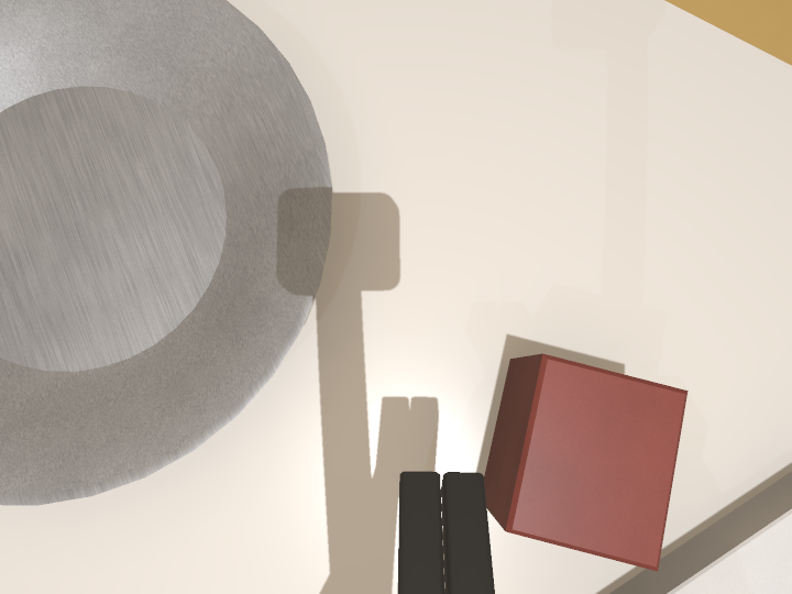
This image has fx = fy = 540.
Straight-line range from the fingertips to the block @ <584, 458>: 5.2 cm.
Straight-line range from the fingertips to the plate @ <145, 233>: 14.9 cm.
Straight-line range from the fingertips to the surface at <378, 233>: 11.0 cm.
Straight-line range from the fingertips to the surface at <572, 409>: 5.2 cm.
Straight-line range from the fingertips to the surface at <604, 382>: 6.3 cm.
